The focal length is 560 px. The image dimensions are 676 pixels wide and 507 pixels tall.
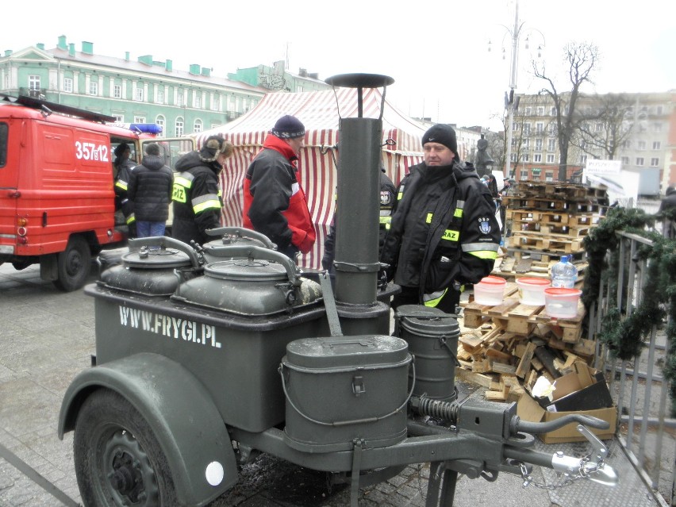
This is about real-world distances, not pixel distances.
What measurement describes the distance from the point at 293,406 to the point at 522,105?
13.9 meters

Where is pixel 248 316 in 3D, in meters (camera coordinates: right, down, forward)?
(-0.36, 0.26, 2.28)

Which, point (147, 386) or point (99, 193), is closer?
point (147, 386)

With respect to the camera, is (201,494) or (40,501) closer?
(201,494)

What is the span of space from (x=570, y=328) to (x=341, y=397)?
279cm

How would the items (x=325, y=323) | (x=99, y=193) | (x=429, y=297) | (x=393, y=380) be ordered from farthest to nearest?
1. (x=99, y=193)
2. (x=429, y=297)
3. (x=325, y=323)
4. (x=393, y=380)

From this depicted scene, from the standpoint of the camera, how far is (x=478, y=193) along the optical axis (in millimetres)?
3729

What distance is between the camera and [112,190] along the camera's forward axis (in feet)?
29.1

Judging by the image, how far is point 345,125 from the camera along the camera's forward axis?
8.07 ft

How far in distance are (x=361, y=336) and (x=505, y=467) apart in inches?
30.2

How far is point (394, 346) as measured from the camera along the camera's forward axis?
2238 mm

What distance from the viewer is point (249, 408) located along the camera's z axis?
2.33 meters

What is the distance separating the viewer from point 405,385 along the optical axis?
224 cm

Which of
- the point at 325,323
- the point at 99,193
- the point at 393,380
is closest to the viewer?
the point at 393,380

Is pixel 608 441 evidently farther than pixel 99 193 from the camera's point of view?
No

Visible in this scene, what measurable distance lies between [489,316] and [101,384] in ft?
10.5

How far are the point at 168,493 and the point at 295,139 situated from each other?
9.60ft

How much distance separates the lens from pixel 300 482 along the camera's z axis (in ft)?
10.6

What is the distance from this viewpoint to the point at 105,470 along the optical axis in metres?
2.69

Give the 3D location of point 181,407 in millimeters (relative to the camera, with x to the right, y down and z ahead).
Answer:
(-658, 646, 2359)

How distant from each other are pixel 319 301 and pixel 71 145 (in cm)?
676

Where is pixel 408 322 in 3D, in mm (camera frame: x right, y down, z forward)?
(340, 334, 2719)

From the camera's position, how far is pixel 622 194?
3.24 meters
